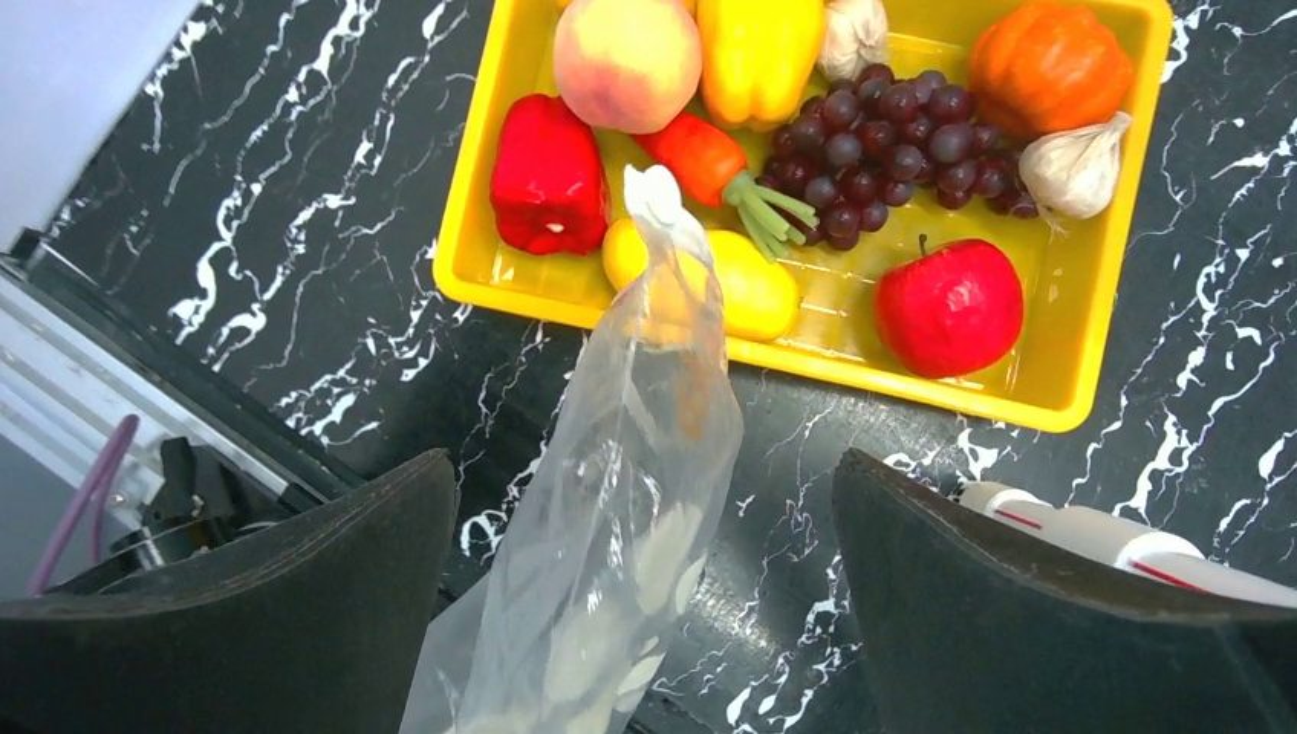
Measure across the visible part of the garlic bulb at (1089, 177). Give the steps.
True span ≈ 4.6 cm
Endpoints: (1068, 130), (1104, 209)
Span in pixels = √((1104 − 1068)² + (209 − 130)²) = 87 px
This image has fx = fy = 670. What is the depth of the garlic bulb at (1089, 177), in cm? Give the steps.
Distance = focal length × true span ÷ span in pixels = 670 × 4.6 ÷ 87 = 35.4 cm
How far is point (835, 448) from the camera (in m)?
0.422
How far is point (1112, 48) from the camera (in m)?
0.344
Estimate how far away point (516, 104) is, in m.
0.390
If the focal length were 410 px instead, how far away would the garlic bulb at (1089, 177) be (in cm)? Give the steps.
Distance = focal length × true span ÷ span in pixels = 410 × 4.6 ÷ 87 = 21.7 cm
